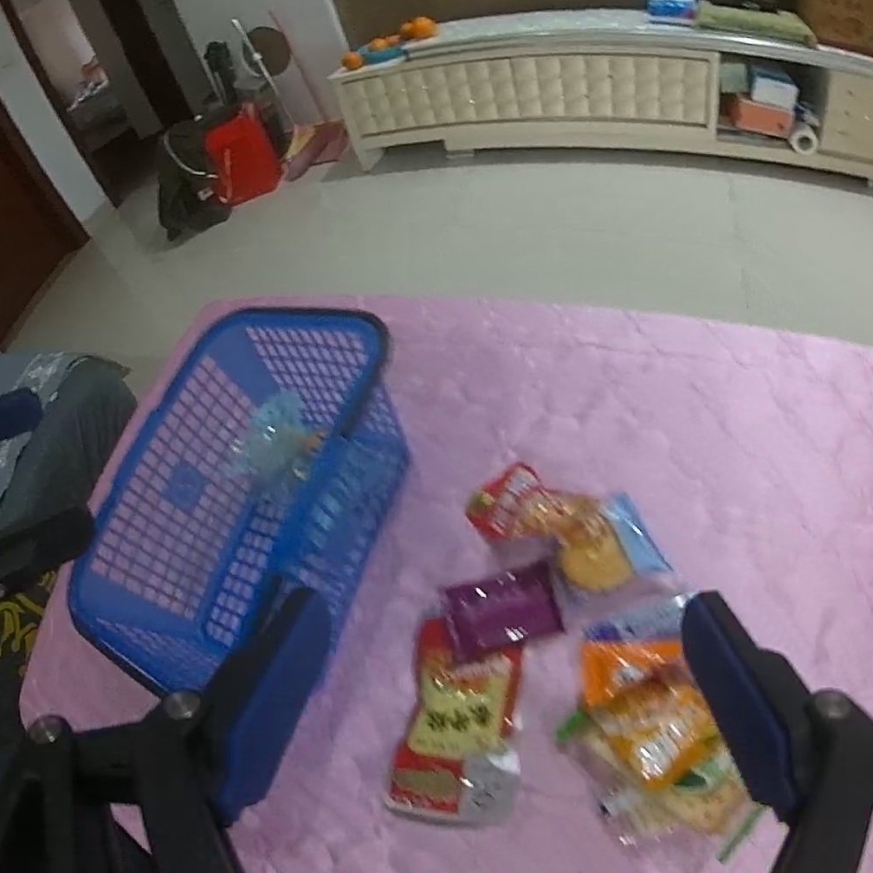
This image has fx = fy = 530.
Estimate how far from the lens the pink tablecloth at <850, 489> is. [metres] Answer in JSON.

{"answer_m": 0.334}

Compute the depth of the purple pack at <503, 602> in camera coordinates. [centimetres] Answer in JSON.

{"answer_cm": 33.3}

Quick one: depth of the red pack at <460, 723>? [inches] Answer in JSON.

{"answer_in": 11.5}

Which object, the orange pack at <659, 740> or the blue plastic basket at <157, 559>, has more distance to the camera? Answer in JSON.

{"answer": "blue plastic basket"}

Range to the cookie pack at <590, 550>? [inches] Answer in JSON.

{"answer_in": 12.8}

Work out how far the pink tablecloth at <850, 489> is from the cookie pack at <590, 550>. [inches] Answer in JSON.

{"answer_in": 8.1}

